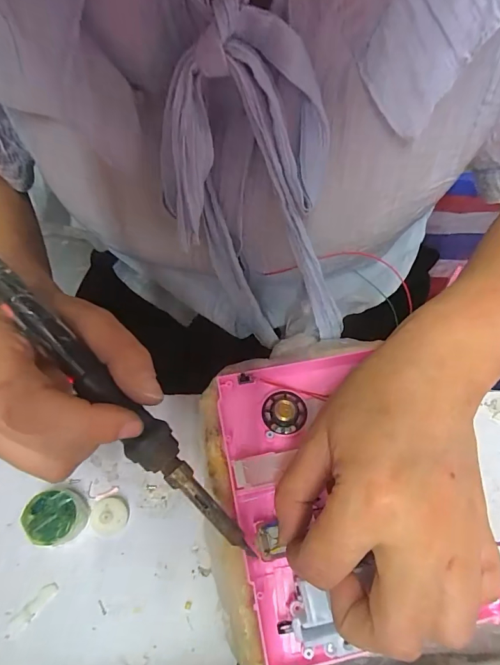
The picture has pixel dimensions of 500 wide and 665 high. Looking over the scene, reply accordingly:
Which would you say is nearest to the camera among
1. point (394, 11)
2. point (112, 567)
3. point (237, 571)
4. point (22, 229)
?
point (394, 11)

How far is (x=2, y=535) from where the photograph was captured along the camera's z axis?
0.797 feet

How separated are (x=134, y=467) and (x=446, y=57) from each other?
28.0cm

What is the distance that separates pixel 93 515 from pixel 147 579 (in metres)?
0.054

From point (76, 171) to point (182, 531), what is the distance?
0.225m

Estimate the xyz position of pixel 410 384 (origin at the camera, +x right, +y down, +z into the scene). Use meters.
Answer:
(0.070, 0.024, 0.162)

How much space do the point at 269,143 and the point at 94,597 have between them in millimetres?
269

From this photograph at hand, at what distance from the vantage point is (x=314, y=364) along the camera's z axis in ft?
0.850

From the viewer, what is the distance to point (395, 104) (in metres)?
0.191

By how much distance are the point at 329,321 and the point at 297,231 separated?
0.075 m

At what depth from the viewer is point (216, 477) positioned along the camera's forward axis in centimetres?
21.7

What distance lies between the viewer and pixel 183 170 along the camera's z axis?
199 mm

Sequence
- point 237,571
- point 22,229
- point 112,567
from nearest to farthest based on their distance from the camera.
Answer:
point 237,571 < point 112,567 < point 22,229

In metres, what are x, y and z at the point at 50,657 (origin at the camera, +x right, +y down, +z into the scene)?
(-0.114, 0.188, 0.207)

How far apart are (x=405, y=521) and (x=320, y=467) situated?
5.0 cm

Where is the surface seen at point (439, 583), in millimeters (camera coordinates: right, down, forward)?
(72, 95, 130)

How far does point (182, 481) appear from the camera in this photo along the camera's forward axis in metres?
0.179

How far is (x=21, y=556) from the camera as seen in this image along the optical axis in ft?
0.769

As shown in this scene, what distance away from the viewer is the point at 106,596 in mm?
221

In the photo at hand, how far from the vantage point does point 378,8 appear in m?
0.176

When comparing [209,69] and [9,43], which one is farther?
[9,43]

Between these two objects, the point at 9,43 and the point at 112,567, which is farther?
the point at 112,567

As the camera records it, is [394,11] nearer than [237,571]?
Yes
